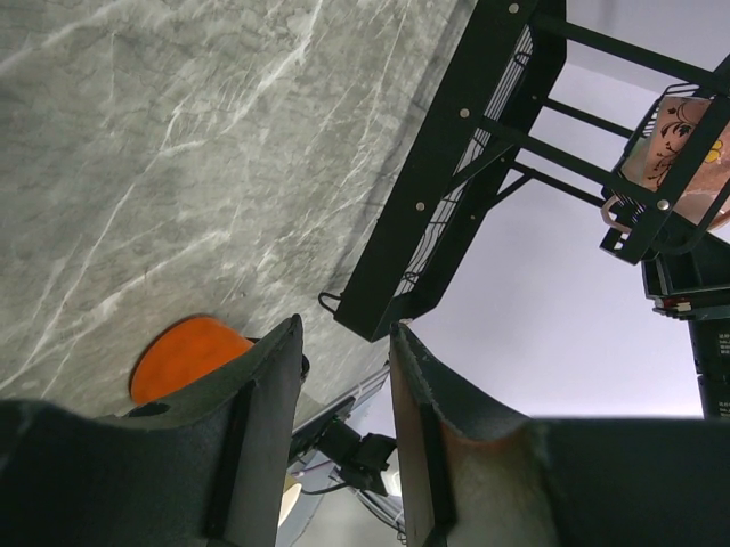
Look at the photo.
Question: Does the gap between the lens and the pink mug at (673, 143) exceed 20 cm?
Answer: yep

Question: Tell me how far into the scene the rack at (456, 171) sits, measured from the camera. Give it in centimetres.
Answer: 45.2 cm

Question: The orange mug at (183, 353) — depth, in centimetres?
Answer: 29.5 cm

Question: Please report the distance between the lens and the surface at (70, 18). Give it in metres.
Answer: 0.170 m

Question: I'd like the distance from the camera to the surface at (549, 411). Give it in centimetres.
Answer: 88.5 cm

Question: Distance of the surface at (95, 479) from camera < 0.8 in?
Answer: nope

